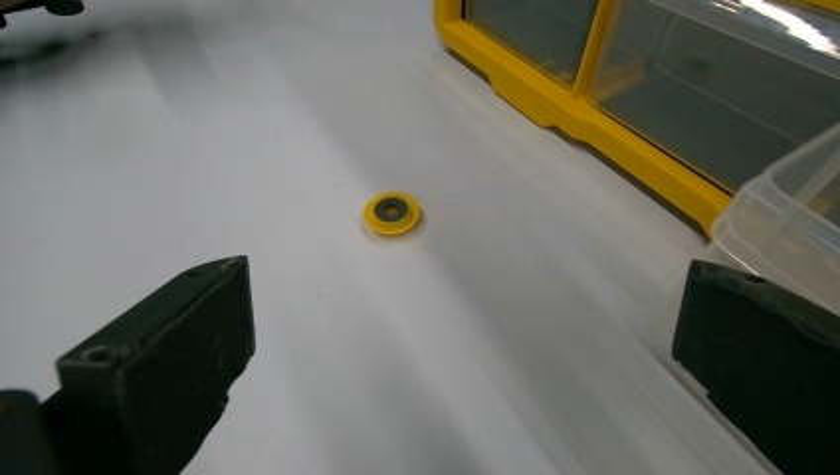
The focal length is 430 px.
I'm about to grab the small yellow wheel @ 393,210. How wide is it? -> About 29 millimeters
